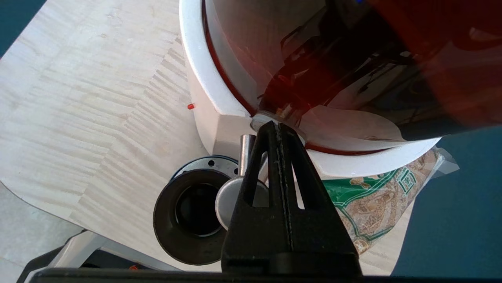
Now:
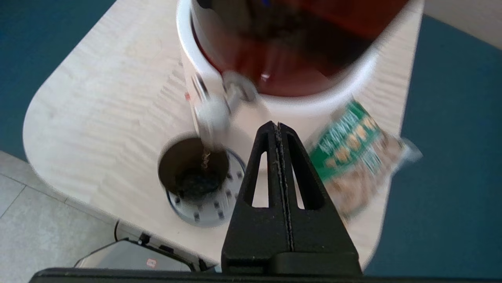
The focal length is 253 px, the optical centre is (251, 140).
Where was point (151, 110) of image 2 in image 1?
[142, 102]
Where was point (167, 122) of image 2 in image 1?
[163, 117]
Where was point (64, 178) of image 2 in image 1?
[37, 186]
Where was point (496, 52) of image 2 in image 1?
out of view
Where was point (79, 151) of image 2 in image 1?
[54, 152]
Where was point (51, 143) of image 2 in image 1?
[16, 142]
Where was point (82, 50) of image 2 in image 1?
[48, 15]
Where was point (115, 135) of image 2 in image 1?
[98, 133]
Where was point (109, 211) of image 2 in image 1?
[94, 228]
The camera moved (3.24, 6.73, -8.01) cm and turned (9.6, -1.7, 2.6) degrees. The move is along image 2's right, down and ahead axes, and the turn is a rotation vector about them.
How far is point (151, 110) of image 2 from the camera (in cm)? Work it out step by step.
Match in image 1: (142, 102)
Lens distortion: small
Without the rotation = (142, 102) rotated by (-9.6, 1.7, -2.6) degrees = (151, 150)
Parallax in y = 150 - 110 = 40 px
Pixels from centre = 150 - 140 = 10 px
Depth = (focal length * move down - pixels from centre * move ahead) / parallax = (253 * 6.73 - 10 * (-8.01)) / 40 = (1702.69 - (-80.1)) / 40 = 1782.79 / 40 = 44.6 cm
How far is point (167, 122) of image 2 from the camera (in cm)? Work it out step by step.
Match in image 1: (163, 117)
Lens distortion: small
Without the rotation = (163, 117) rotated by (-9.6, 1.7, -2.6) degrees = (171, 163)
Parallax in y = 163 - 122 = 41 px
Pixels from centre = 163 - 140 = 23 px
Depth = (focal length * move down - pixels from centre * move ahead) / parallax = (253 * 6.73 - 23 * (-8.01)) / 41 = (1702.69 - (-184.23)) / 41 = 1886.92 / 41 = 46.0 cm
